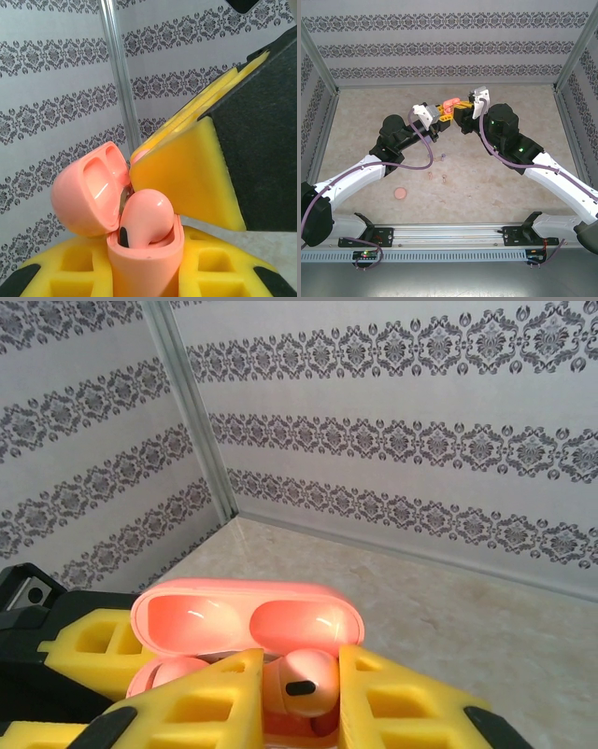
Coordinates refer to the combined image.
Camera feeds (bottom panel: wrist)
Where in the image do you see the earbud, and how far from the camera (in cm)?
[304, 679], 8.1 cm

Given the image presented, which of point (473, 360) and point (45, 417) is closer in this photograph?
point (473, 360)

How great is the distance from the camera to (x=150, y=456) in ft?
2.476

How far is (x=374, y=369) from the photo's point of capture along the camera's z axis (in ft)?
1.744

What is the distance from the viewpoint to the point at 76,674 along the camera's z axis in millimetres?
118

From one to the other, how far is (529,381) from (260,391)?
0.430 metres

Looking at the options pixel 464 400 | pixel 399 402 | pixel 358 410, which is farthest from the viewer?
pixel 358 410

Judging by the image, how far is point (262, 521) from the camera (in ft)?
2.836

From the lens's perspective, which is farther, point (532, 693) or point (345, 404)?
point (345, 404)

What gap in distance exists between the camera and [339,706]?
8.4 centimetres

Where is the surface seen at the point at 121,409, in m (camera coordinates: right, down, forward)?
(-0.333, -0.224, 0.686)

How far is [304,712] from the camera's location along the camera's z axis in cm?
8.1

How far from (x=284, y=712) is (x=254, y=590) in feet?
0.095

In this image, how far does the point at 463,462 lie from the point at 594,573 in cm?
23.8

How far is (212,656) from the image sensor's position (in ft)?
0.325

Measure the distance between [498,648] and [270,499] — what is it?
1.765 feet

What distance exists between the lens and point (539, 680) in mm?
435

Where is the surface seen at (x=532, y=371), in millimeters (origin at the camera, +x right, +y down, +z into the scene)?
(271, -183, 422)
